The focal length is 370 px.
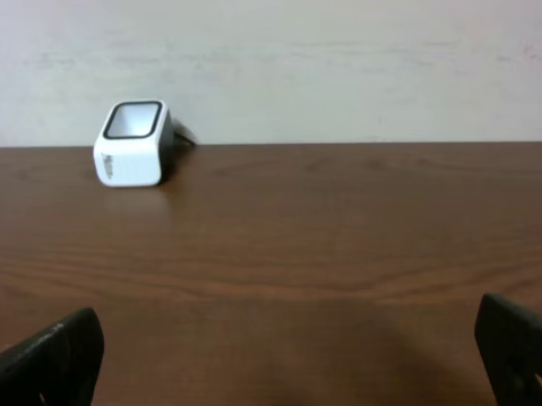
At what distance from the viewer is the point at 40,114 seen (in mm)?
625

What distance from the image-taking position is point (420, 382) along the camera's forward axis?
9.62 inches

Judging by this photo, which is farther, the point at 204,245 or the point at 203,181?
the point at 203,181

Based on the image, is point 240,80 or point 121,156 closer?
point 121,156

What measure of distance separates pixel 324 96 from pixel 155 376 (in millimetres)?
450

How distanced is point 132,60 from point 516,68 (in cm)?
57.1

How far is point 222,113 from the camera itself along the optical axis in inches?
23.43

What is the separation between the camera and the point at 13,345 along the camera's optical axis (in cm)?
29.2

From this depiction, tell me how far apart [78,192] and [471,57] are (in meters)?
0.583

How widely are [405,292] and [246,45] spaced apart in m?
0.410

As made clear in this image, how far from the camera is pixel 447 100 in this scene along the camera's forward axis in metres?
0.551

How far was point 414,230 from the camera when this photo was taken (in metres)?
0.389

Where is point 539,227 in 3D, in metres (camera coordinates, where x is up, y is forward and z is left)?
(-0.027, 0.381, -0.286)

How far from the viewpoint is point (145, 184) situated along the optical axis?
1.646 feet

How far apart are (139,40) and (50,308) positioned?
402 mm

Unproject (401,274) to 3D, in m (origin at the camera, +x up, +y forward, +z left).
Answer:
(-0.065, 0.333, -0.119)

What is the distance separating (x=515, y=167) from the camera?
0.499 metres

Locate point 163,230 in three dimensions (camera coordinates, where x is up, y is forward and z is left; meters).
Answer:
(-0.030, 0.415, 0.120)

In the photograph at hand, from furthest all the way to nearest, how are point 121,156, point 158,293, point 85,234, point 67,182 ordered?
point 67,182 > point 121,156 > point 85,234 > point 158,293

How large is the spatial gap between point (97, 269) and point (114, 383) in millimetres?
136

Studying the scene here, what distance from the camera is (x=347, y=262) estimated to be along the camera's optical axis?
35.1 centimetres

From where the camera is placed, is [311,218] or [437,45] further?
[437,45]

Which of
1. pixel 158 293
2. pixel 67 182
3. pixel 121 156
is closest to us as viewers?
pixel 158 293
